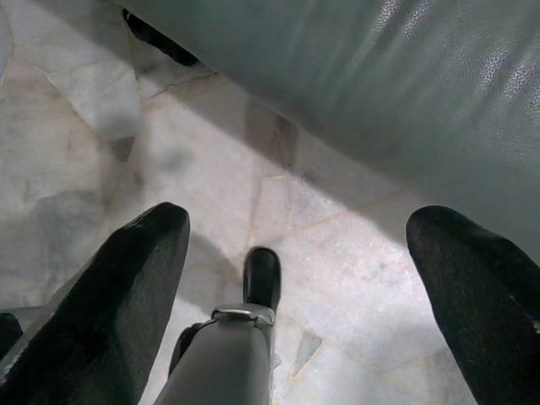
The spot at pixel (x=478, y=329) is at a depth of 2.8 inches.
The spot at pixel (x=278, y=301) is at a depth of 24.6 inches.
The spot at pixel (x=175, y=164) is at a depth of 26.6 inches.
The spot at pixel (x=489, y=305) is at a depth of 2.7 inches.
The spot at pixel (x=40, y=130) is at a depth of 27.5 inches.
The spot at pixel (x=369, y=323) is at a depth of 25.2 inches.
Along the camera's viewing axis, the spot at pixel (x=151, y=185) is 26.7 inches out.
